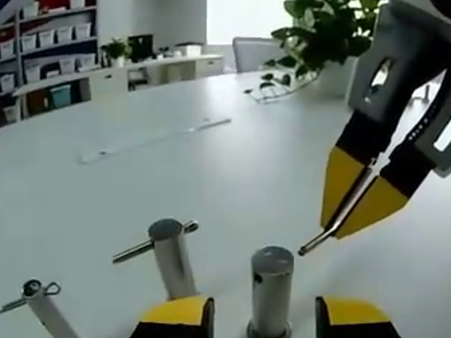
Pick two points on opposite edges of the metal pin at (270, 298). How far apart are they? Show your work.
True size ≈ 1.8 cm
Opposite edges: (252, 297), (289, 299)
Size in pixels = √((289 − 252)² + (299 − 297)²) = 37 px
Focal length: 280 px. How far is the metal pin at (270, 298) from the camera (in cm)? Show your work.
Distance from the camera = focal length × true size ÷ size in pixels = 280 × 1.8 ÷ 37 = 13.6 cm
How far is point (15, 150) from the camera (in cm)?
44.6
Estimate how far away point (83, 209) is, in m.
0.268
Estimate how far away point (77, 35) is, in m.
3.743
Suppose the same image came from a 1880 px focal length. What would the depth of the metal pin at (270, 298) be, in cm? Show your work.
Distance from the camera = focal length × true size ÷ size in pixels = 1880 × 1.8 ÷ 37 = 91.5 cm
